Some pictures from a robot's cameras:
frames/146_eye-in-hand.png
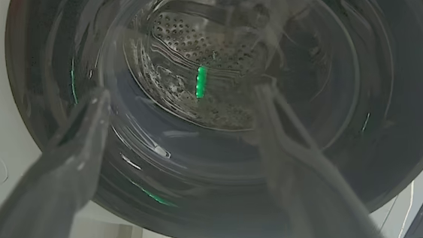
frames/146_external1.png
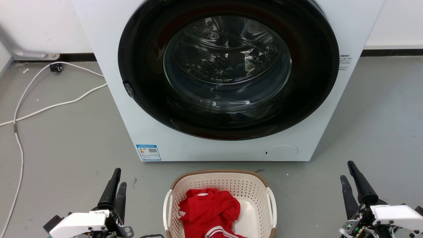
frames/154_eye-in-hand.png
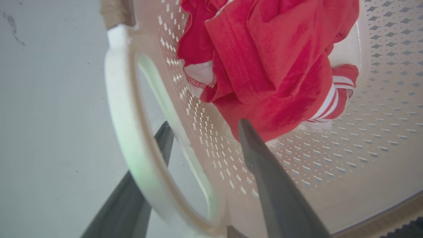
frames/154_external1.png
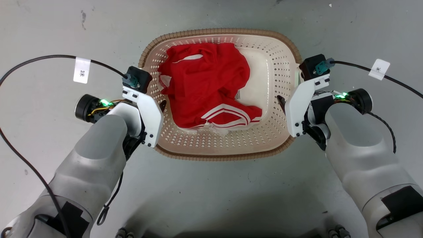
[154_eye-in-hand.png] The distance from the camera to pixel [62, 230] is 280 mm.
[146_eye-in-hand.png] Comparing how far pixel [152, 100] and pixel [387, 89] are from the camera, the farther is pixel [152, 100].
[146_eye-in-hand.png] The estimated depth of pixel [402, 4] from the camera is 343 mm.
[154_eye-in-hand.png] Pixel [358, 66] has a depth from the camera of 231 mm.
